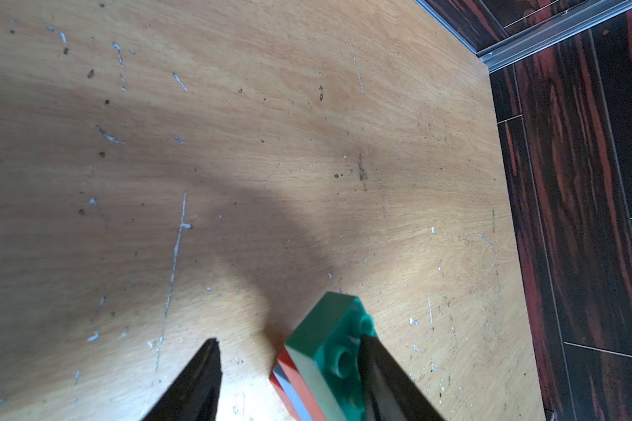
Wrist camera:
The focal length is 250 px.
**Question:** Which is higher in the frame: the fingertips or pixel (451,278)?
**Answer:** pixel (451,278)

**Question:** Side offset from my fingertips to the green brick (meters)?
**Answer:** right: 0.017 m

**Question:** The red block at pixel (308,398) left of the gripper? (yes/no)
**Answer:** no

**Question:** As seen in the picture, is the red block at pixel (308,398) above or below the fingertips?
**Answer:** below

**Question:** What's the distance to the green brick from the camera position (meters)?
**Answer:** 0.089 m

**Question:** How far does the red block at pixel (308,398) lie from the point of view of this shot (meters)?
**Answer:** 0.114 m

